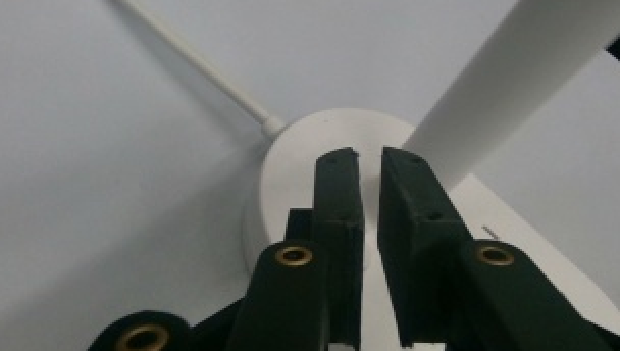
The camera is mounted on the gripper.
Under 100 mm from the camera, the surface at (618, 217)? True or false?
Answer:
false
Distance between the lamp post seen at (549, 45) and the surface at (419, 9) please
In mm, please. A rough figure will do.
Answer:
244
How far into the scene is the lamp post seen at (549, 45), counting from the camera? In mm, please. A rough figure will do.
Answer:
95
